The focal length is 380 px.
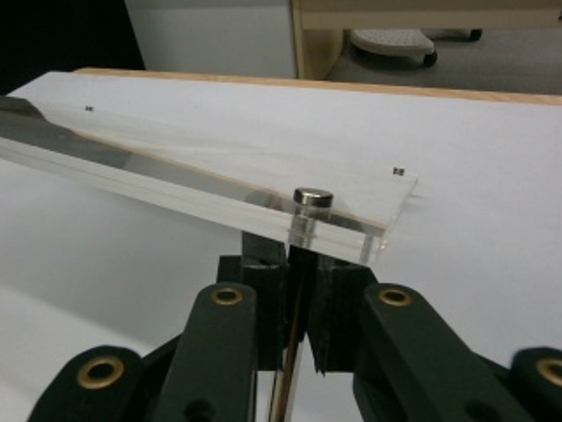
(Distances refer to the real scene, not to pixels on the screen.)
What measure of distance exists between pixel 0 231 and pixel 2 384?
155 millimetres

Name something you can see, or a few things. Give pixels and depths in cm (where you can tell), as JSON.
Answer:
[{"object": "round cap", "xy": [313, 199], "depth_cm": 8.8}, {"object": "pin", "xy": [304, 231], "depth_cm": 8.0}, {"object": "panel", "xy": [146, 166]}]

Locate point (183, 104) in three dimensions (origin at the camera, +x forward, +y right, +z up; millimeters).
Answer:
(444, -116, 126)

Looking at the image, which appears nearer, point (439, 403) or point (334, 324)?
point (439, 403)

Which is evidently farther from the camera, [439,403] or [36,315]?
[36,315]

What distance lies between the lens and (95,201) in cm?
32.9

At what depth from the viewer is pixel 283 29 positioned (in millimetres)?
1386

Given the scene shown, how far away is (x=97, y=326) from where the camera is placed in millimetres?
233

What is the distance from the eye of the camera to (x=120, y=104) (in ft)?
1.532

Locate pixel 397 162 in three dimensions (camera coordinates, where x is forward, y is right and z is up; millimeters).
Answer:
(320, 95, 40)

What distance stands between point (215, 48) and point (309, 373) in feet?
4.773

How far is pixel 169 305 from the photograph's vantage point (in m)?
0.240

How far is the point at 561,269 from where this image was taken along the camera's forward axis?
0.233 m

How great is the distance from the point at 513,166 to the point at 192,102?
32.9 centimetres

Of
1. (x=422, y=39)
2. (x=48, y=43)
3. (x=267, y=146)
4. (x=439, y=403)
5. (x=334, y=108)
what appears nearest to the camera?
(x=439, y=403)

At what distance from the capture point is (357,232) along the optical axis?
3.05 inches

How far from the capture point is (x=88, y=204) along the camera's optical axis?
32.6 cm

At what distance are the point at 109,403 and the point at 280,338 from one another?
41mm
